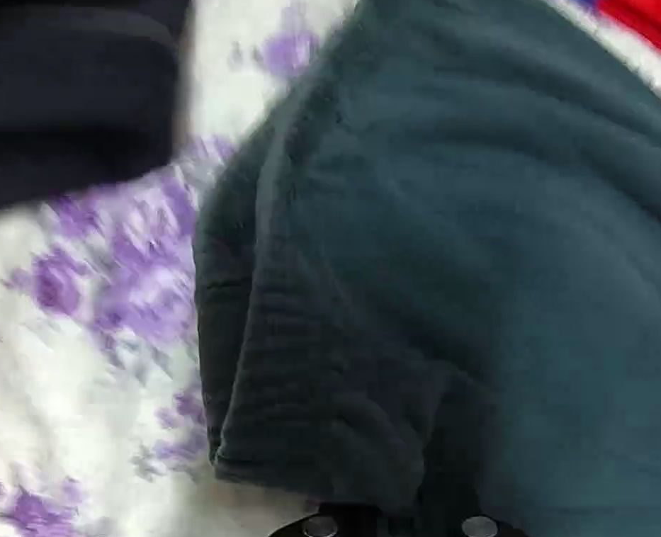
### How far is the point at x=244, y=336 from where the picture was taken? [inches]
4.6 in.

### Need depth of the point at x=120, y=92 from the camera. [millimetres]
122 mm.

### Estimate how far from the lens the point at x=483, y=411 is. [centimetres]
12.9 cm.

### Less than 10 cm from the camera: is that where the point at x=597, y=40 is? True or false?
False.

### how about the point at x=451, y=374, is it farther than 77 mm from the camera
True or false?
True.

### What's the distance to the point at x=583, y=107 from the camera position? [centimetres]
16.3 cm.

